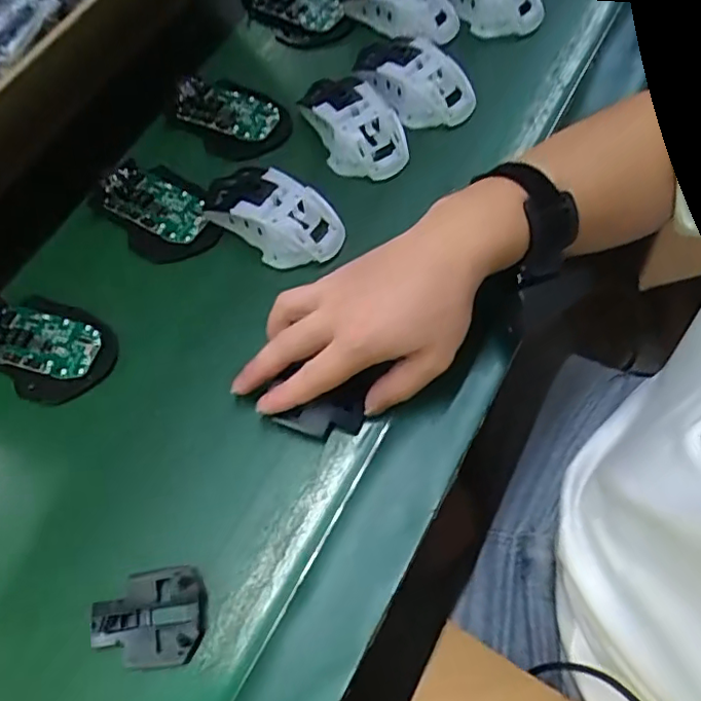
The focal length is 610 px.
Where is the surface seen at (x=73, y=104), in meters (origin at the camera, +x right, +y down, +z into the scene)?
(-0.229, -0.204, 0.501)

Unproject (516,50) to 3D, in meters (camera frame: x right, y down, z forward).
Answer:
(0.143, -0.259, 0.524)

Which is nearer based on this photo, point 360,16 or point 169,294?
point 169,294

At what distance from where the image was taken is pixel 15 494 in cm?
40.5

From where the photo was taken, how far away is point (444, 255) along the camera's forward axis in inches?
14.16

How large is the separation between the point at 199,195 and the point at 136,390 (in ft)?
0.536

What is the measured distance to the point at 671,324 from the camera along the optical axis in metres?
1.205

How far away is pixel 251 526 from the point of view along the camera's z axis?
1.272 feet

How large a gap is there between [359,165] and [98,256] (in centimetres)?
21.9

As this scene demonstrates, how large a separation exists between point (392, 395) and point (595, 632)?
0.215m

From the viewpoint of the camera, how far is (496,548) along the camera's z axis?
0.528 metres

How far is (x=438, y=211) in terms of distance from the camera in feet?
1.244

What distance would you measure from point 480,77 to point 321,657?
46.3 cm

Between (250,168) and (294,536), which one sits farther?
(250,168)

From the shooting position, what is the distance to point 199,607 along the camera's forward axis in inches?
14.29

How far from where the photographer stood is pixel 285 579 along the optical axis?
0.375 metres

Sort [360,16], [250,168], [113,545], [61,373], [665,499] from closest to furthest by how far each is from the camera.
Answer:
[665,499] → [113,545] → [61,373] → [250,168] → [360,16]

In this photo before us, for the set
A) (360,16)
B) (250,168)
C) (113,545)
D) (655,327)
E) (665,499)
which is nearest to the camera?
(665,499)

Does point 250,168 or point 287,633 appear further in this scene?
point 250,168

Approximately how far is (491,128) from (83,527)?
44.0cm

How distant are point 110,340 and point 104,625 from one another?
19.8 centimetres

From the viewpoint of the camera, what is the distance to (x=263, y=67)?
1.760 feet

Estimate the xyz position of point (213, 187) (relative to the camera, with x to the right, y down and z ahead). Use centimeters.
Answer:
(-10.8, -12.8, 47.5)
